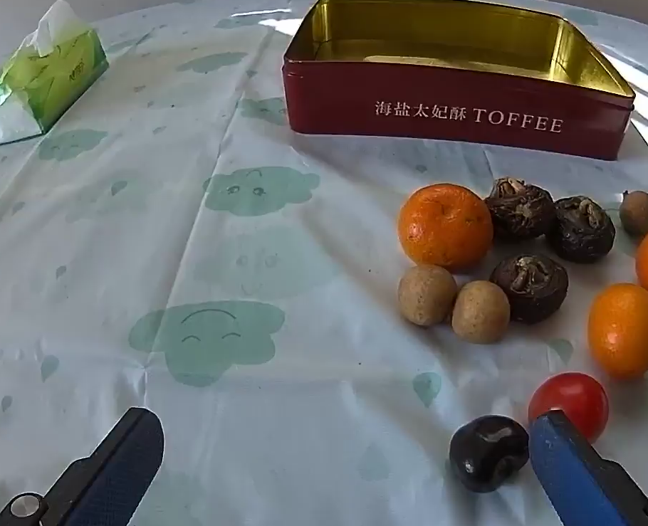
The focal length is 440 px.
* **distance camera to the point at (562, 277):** 16.9cm
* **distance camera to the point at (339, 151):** 26.5cm
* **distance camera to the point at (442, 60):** 35.3cm
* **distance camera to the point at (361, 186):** 24.0cm
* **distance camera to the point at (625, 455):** 13.0cm
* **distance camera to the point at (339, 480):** 14.0cm
